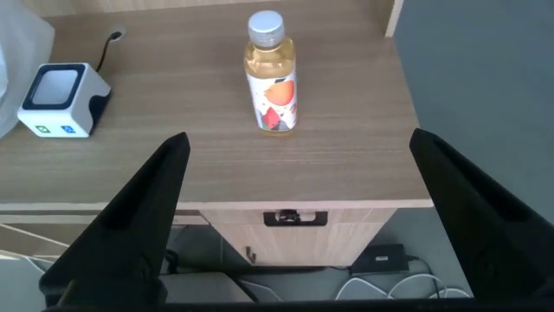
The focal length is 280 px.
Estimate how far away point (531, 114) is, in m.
1.255
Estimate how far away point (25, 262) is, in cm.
108.3
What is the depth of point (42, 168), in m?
0.439
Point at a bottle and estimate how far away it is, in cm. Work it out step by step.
Position in the image: (270, 57)
Endpoints: (246, 72), (295, 70)
Size in the image = sqrt((295 - 246)^2 + (72 - 70)^2) = 49 px
True size: about 5.8 cm
Depth = focal length * true size / size in the image = 280 * 5.8 / 49 = 33.1 cm
